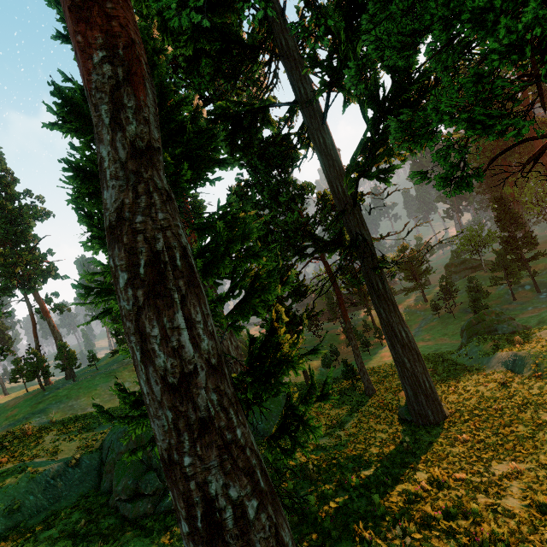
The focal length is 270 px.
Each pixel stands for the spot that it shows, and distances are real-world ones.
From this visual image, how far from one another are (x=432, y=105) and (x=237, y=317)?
28.3 ft

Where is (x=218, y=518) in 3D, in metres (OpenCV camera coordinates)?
(-0.45, 1.99, 2.22)

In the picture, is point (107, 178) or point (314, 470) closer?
point (107, 178)

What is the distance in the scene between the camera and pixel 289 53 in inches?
694

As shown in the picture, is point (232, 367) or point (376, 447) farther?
point (232, 367)

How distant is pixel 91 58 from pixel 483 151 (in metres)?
76.3

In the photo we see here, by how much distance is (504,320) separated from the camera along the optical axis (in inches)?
1092

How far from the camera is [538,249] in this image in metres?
58.8

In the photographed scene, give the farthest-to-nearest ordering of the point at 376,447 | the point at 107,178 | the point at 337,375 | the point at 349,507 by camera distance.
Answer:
the point at 337,375, the point at 376,447, the point at 349,507, the point at 107,178

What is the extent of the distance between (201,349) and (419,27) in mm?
12320

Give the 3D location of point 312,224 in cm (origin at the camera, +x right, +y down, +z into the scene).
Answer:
(294, -371, 2066)

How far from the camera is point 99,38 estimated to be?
8.41ft

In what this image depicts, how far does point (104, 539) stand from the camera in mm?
10031

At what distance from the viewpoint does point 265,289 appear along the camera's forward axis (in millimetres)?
6359

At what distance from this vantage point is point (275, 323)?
7.68 metres

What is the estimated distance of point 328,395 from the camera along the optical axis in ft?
21.8

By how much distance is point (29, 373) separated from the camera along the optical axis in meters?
36.9

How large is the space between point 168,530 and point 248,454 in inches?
453

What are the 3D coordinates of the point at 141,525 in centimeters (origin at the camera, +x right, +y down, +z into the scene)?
(-502, 958, 1041)

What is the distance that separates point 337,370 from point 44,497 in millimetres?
35639

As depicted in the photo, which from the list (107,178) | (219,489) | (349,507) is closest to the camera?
(219,489)

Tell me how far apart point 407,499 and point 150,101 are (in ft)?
43.8

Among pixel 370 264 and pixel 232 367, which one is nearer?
pixel 370 264
